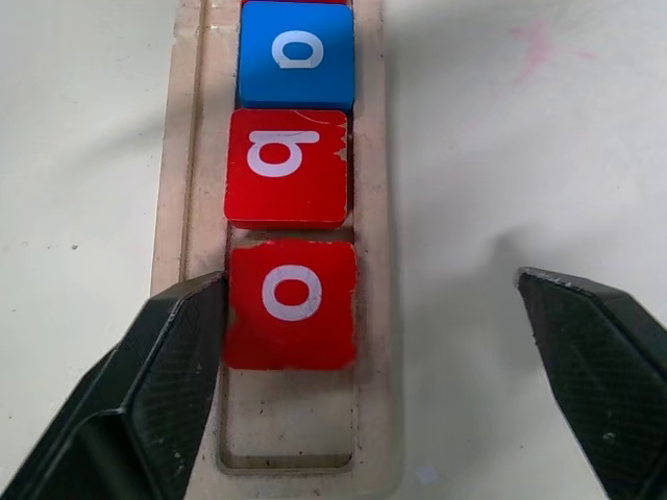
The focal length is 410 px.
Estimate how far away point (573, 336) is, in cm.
7.8
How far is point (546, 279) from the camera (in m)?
0.089
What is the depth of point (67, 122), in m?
0.126
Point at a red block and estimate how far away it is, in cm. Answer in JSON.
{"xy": [290, 285], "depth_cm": 10.1}
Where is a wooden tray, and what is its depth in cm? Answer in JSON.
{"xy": [290, 434], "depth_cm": 10.3}
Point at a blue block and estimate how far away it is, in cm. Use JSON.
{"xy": [297, 46], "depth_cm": 11.6}
